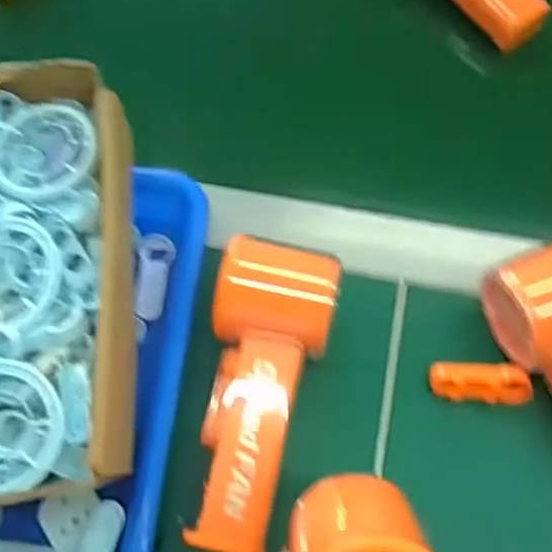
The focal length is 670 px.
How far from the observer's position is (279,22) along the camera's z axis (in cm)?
62.0

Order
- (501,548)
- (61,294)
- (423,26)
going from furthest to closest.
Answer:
(423,26) → (501,548) → (61,294)

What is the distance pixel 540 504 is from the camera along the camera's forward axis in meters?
0.350

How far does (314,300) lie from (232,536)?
11.6 cm

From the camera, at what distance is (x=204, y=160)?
0.642 meters

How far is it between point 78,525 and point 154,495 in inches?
1.89

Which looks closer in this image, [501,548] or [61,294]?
[61,294]

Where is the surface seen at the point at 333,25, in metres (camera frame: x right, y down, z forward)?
(0.055, -0.239, 0.623)

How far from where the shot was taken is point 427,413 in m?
0.365

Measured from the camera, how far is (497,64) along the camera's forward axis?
60.1 cm

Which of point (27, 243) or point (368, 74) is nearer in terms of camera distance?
point (27, 243)

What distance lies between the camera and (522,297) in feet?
1.085

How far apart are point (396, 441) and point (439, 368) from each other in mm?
45

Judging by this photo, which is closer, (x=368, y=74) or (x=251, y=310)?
(x=251, y=310)

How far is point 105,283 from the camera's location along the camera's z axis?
11.75 inches

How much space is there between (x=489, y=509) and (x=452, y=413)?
0.167ft

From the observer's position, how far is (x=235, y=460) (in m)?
0.324

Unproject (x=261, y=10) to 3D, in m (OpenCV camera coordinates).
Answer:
(-0.013, -0.251, 0.616)

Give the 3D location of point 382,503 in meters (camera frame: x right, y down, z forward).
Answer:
(0.044, 0.093, 0.280)

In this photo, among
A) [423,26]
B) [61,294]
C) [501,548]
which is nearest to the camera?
[61,294]

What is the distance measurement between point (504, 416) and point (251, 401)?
13.7cm

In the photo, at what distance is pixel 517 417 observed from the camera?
0.358 meters
